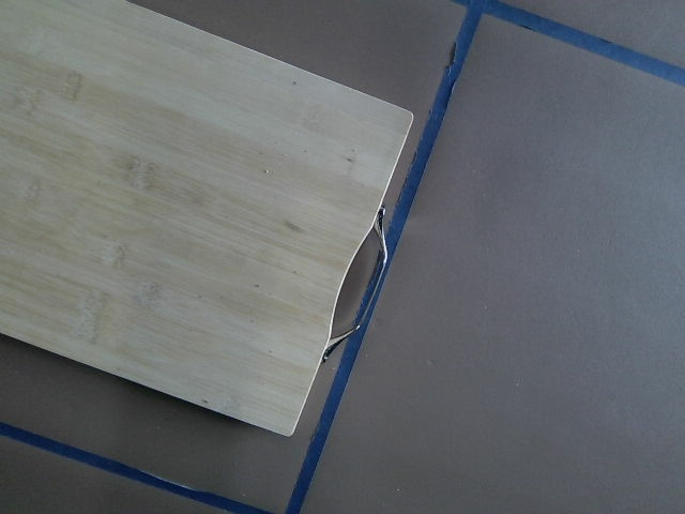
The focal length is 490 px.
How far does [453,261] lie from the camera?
351mm

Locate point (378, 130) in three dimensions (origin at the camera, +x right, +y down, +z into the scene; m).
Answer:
(0.023, -0.084, 0.331)

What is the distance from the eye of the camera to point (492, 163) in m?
0.343

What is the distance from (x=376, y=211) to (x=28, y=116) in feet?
0.788

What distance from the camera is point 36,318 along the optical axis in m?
0.342

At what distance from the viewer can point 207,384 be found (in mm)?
346

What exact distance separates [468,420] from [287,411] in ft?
0.434

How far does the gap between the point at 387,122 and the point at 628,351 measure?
0.785 ft

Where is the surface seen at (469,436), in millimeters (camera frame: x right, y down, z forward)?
(92, 133, 364)

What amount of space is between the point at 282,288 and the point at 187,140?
0.117 m

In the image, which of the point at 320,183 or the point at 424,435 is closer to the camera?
the point at 320,183

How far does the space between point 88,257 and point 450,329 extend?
256 millimetres

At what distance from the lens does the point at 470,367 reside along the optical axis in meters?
0.359

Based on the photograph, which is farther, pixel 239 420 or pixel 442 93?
pixel 239 420

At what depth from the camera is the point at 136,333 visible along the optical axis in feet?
1.123

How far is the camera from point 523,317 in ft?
1.165

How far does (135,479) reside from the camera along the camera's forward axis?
366 millimetres

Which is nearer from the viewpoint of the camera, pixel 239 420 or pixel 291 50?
pixel 291 50

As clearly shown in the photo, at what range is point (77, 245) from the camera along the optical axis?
0.336m

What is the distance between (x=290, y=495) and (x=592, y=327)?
25.3 cm

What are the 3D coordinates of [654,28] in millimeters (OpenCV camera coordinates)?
(210, -154, 333)
